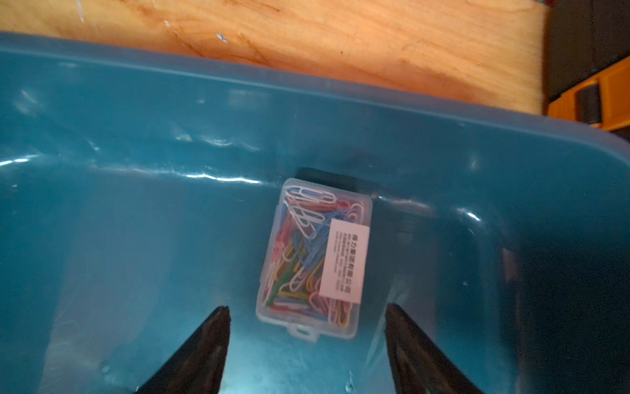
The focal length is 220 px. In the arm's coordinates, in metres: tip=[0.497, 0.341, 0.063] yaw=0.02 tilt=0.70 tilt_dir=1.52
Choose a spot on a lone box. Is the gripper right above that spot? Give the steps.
Lone box: at (311, 258)
Going straight down, the gripper lands at: (306, 299)
Offset right in the picture ≈ 0.001 m
Offset up in the picture ≈ 0.022 m
Picture right, in the arm's axes = (cos(yaw), sin(yaw)) = (cos(0.02), sin(0.02)) = (1.000, 0.020)
Picture up, in the arm's axes = (-sin(yaw), cos(yaw)) = (-0.020, 1.000)
Move = offset right × picture right + offset up × picture up = 0.001 × (1.000, 0.020) + 0.022 × (-0.020, 1.000) = (0.001, 0.022) m
Target = tip + move = (0.497, 0.341) + (0.001, 0.022) = (0.498, 0.363) m
Distance to move = √(0.001² + 0.022²) = 0.022 m
Lined up (within 0.02 m)? 0.022 ≥ 0.02, so no
